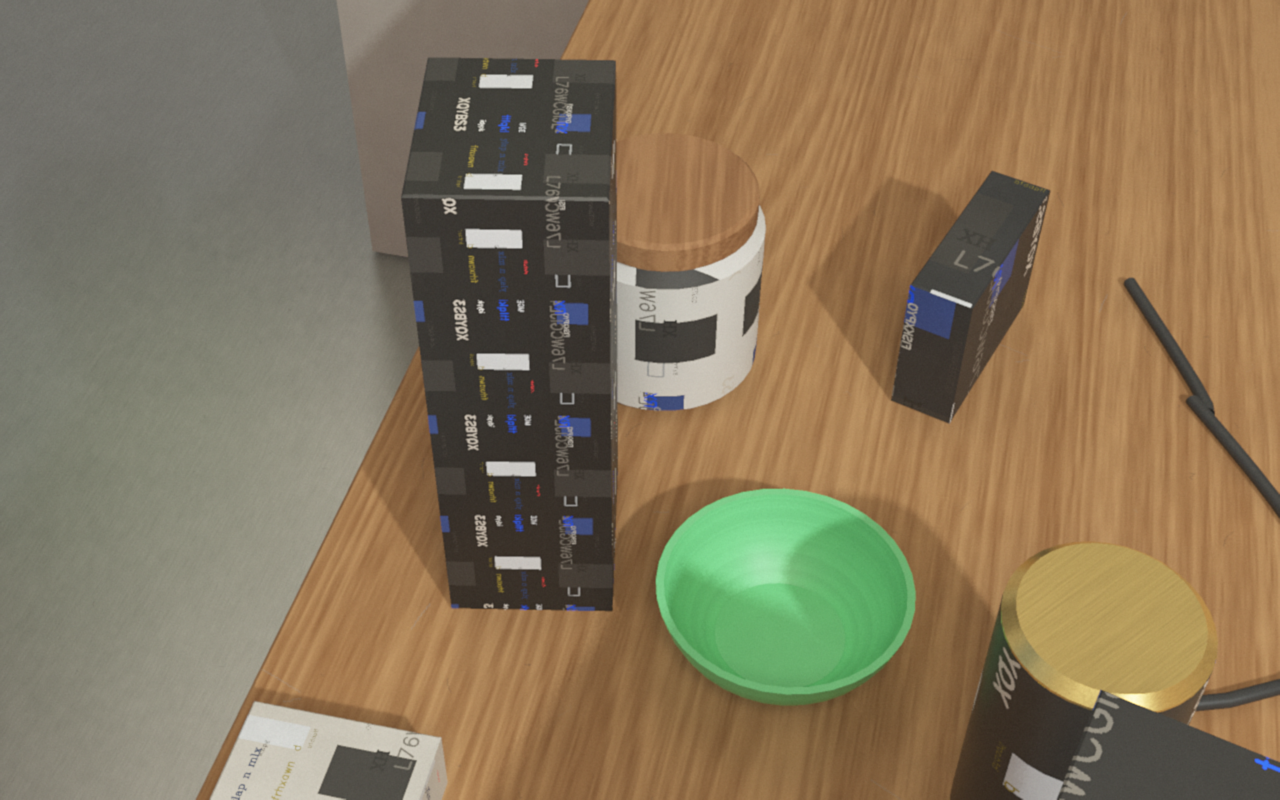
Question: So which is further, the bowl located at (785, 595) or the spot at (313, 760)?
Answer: The bowl located at (785, 595) is deeper.

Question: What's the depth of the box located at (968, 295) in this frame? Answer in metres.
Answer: I'd estimate 0.686 meters.

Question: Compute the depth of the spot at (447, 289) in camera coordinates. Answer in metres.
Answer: The depth is 0.536 meters.

